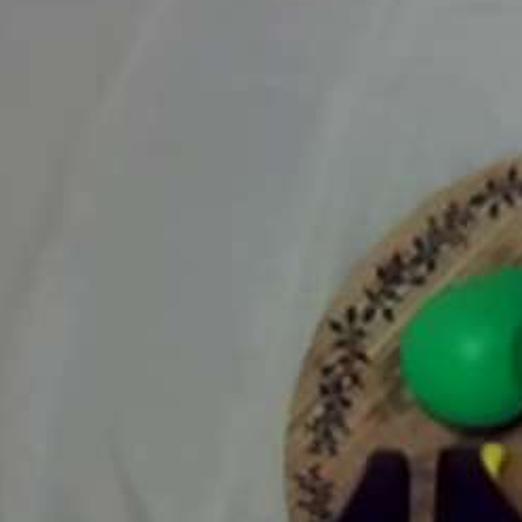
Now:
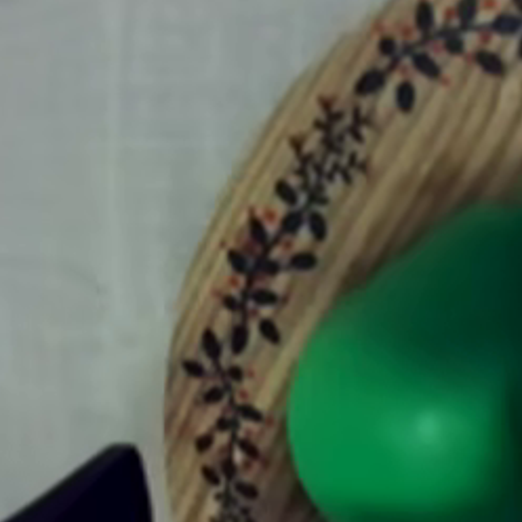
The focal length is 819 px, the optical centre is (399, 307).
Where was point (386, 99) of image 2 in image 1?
[483, 210]
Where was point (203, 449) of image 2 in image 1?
[325, 374]
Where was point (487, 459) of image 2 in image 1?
[501, 361]
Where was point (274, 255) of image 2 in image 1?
[403, 274]
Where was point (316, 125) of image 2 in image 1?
[445, 214]
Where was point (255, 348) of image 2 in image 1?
[377, 321]
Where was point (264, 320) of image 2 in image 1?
[386, 308]
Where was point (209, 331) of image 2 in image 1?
[352, 308]
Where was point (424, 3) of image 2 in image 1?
[513, 169]
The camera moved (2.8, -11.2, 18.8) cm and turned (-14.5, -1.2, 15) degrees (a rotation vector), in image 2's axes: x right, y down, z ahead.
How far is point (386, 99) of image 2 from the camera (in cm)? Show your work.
Same point in image 1: (483, 210)
Lens distortion: small
Without the rotation = (483, 210) rotated by (14.5, 1.2, -15) degrees = (448, -32)
Parallax in y = -32 - 99 = -131 px
Pixels from centre = -32 - 307 = -339 px
Depth = (focal length * move down - pixels from centre * move ahead) / parallax = (819 * (-11.2) - (-339) * 18.8) / (-131) = (-9172.8 - (-6373.2)) / (-131) = -2799.6 / (-131) = 21.4 cm
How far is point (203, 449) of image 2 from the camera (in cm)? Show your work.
Same point in image 1: (325, 374)
Lens distortion: too large to triangulate
Depth ~ 24.9 cm
